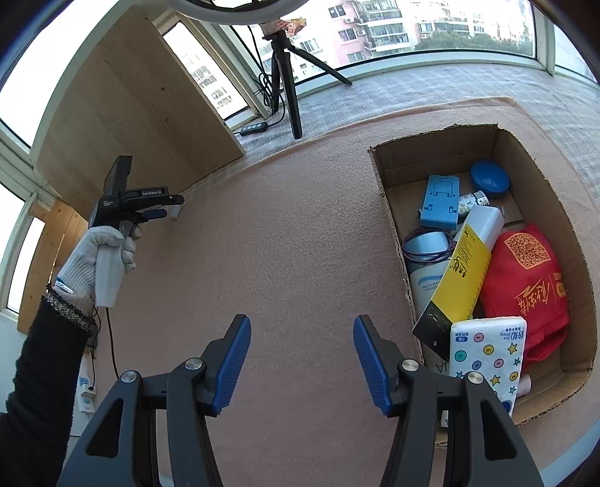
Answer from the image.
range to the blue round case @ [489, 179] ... 174 mm
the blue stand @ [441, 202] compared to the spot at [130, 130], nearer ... the blue stand @ [441, 202]
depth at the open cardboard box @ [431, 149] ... 193 mm
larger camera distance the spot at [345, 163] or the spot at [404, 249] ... the spot at [345, 163]
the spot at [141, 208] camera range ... 307 mm
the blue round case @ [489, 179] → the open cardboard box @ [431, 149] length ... 75 mm
